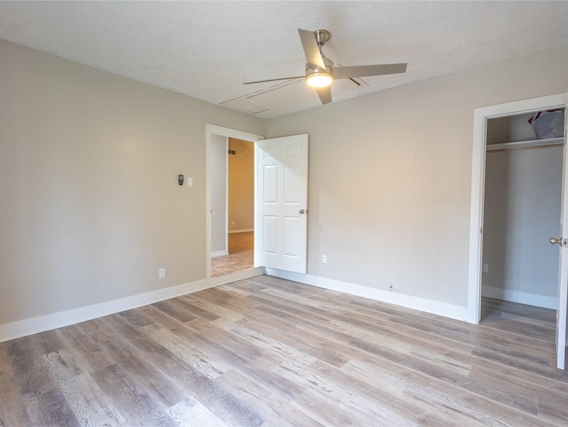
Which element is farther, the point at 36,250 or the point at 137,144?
the point at 137,144

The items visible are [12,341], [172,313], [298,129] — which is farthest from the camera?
[298,129]

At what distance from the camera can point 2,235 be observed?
8.31ft

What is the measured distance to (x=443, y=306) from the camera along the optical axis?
3180 millimetres

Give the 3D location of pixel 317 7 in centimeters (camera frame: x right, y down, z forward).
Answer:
(23, -140, 202)

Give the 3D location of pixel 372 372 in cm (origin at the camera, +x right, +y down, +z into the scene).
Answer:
(64, 114, 214)

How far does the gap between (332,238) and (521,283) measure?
2304mm

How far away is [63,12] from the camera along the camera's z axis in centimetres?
213

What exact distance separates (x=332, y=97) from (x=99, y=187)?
288cm

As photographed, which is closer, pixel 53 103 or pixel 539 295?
pixel 53 103

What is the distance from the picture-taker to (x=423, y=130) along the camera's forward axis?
328cm

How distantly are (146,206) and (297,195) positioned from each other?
2.03m

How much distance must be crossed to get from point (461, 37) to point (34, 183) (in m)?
3.84

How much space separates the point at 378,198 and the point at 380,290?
3.70 feet

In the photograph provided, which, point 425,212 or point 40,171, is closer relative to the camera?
point 40,171

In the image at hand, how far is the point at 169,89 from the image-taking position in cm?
360

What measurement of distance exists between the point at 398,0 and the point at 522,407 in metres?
2.64

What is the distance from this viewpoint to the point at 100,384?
199cm

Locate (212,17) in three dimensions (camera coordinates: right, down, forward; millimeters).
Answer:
(-518, -1410, 2151)

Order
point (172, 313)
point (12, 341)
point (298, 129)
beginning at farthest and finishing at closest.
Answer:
point (298, 129) → point (172, 313) → point (12, 341)

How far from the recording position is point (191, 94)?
3768mm

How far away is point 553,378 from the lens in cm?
206

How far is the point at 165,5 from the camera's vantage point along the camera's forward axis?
2025 millimetres
